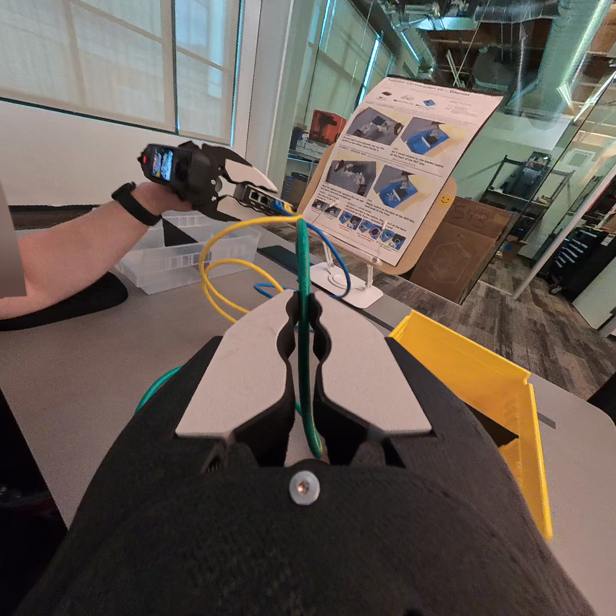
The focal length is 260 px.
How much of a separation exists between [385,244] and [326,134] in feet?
13.577

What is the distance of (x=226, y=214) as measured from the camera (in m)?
0.395

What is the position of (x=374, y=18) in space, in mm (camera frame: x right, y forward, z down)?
(1026, 3982, -4466)

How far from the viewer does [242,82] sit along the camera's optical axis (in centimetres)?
298.1

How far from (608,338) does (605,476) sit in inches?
158.45

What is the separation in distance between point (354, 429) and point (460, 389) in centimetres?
53.1

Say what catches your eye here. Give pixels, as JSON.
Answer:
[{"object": "green cord", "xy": [304, 266]}]

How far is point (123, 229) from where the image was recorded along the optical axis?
39.7 cm

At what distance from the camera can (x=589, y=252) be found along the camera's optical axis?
369.2 cm

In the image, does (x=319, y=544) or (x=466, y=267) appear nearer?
(x=319, y=544)

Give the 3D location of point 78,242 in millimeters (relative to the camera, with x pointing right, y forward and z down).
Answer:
(-332, 375, -95)

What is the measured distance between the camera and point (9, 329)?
0.366 m

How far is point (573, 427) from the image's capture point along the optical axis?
0.502 meters

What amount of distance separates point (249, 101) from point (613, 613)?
164.04 inches

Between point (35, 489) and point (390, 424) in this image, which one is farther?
point (35, 489)

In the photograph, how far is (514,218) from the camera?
2.285m

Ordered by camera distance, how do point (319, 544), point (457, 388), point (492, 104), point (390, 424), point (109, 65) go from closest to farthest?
point (319, 544) → point (390, 424) → point (457, 388) → point (492, 104) → point (109, 65)

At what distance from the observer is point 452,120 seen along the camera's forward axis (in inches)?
21.43
